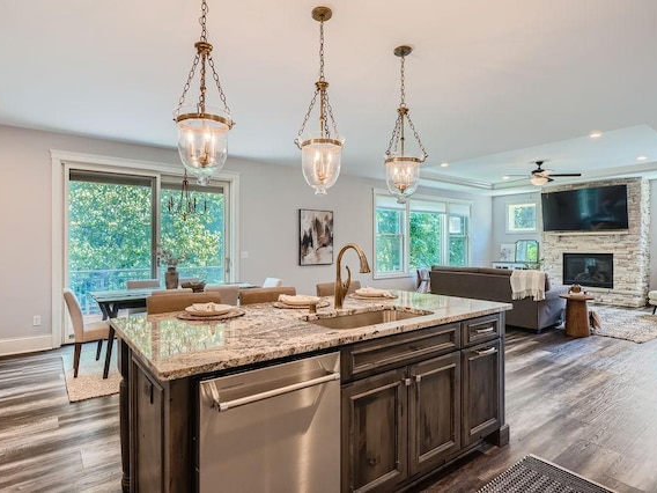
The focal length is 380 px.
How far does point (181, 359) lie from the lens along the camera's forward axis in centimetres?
134

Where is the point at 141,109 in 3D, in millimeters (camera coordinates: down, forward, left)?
(-1425, 3884, 1945)

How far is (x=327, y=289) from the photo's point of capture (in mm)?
3251

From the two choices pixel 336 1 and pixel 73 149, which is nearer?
pixel 336 1

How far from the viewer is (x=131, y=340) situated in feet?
5.35

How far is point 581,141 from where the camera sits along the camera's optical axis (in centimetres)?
565

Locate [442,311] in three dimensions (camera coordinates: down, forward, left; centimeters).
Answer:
(40, 231, -69)

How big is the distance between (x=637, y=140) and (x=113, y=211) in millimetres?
7657

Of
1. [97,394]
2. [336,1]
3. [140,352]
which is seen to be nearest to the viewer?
[140,352]

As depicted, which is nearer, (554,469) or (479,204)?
(554,469)

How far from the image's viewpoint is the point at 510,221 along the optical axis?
10.7m

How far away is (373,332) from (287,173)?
17.4 ft

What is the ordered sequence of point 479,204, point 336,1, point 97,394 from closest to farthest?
point 336,1 → point 97,394 → point 479,204

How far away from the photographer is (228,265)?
237 inches

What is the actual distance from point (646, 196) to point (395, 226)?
5.31m

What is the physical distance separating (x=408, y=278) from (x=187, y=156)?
7035mm

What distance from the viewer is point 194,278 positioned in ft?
16.9

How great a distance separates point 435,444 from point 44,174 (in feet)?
17.1

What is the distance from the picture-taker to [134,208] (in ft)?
17.4

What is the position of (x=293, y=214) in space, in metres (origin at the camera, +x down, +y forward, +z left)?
(-0.57, 6.77, 0.64)

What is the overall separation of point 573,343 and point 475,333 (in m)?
3.83

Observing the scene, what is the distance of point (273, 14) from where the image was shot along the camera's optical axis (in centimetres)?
233

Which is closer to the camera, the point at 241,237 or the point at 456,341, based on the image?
the point at 456,341
